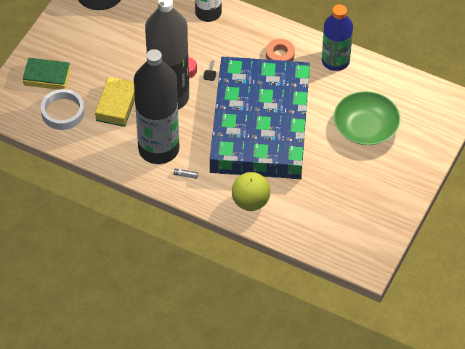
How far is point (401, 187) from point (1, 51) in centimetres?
161.6

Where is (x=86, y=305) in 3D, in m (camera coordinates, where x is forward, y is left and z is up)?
(4.472, 0.368, -0.330)

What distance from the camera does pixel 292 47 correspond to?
12.889 ft

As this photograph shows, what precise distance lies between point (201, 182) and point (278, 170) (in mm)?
164

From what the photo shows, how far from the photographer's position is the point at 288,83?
3831 millimetres

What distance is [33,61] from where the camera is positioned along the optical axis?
12.775ft

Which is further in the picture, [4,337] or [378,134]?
[4,337]

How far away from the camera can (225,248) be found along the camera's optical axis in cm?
457.3

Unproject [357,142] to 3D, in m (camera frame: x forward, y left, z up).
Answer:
(3.763, -0.264, 0.067)

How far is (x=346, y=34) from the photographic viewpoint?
12.536 ft

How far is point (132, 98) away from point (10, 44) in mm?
1211

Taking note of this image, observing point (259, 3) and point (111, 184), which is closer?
point (111, 184)

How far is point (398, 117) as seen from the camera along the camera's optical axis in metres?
3.805

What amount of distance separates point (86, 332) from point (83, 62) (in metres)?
0.814

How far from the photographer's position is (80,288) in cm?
450.2

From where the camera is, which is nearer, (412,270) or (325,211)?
(325,211)

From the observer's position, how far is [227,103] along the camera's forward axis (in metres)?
3.798
